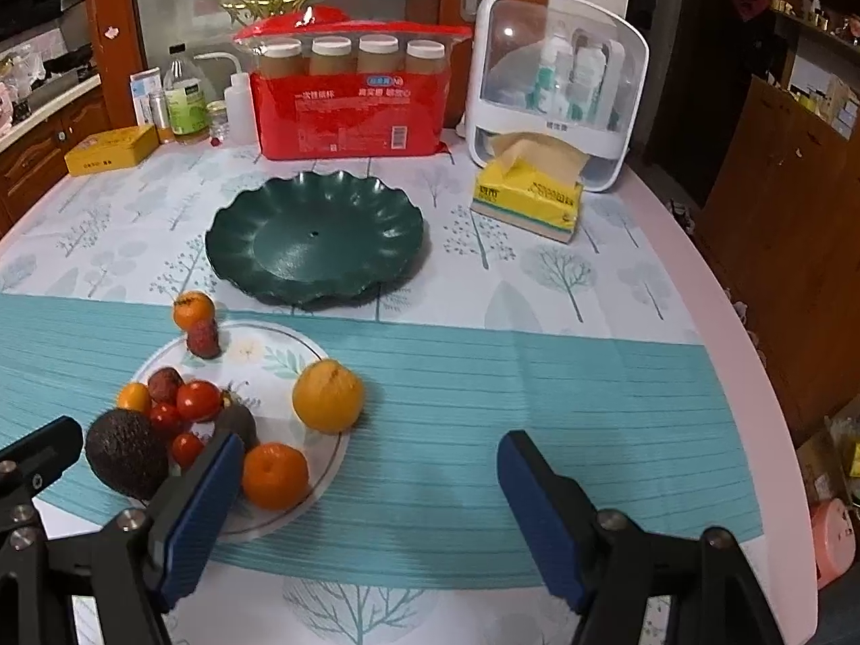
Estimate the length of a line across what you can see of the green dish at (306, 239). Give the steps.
True size ≈ 23.9 cm
Edges: (206, 252), (422, 221)
Size in the image = √((422 − 206)² + (252 − 221)²) = 218 px
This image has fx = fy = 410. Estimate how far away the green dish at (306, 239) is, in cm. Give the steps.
Depth = focal length × true size / size in the image = 410 × 23.9 / 218 = 44.9 cm
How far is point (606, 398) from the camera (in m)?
0.322
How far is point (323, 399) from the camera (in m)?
0.272
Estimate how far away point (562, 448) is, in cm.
29.3
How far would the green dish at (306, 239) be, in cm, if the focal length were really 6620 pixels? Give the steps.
Depth = focal length × true size / size in the image = 6620 × 23.9 / 218 = 725.8 cm
